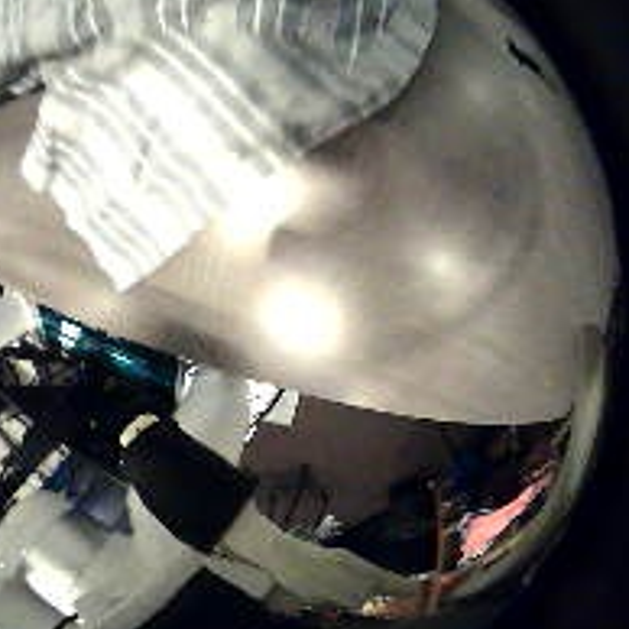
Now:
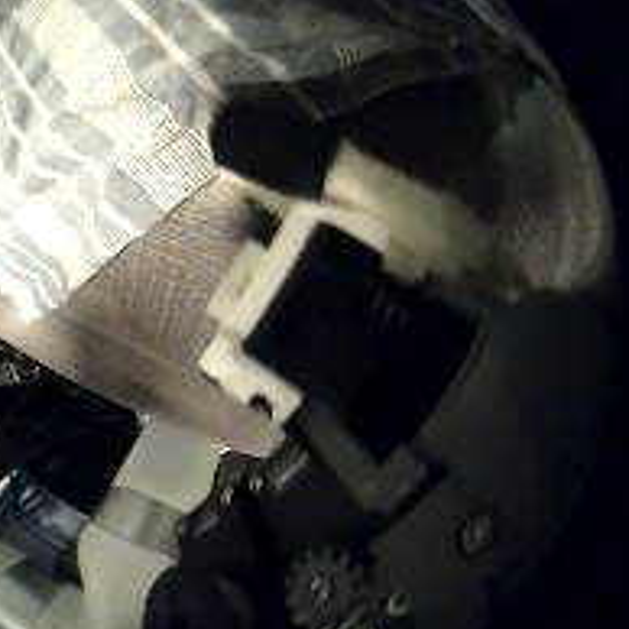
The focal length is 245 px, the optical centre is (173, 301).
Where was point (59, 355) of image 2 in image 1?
[141, 321]
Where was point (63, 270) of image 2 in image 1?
[163, 250]
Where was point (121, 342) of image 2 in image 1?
[193, 303]
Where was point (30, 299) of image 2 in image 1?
[128, 270]
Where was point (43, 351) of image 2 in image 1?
[122, 325]
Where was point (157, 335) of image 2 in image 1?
[220, 293]
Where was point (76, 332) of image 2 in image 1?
[159, 299]
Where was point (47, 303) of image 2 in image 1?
[143, 276]
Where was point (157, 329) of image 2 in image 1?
[221, 288]
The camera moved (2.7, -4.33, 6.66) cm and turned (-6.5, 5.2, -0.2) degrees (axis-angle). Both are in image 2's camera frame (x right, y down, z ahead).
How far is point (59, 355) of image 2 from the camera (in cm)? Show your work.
In image 1: (141, 321)
Lens distortion: too large to triangulate
Depth by eye ~ 17.0 cm
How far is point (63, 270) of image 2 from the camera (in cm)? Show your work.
In image 1: (163, 250)
Lens distortion: small
Corrected for the turn = (163, 250) rotated by (6.5, -5.2, 0.2) degrees = (140, 220)
Parallax in x = 140 - 63 = 77 px
Pixels from centre = 140 - 173 = -33 px
Depth = (focal length * move right - pixels from centre * move ahead) / parallax = (245 * 2.7 - (-33) * 6.66) / 77 = (661.5 - (-219.78)) / 77 = 881.28 / 77 = 11.4 cm
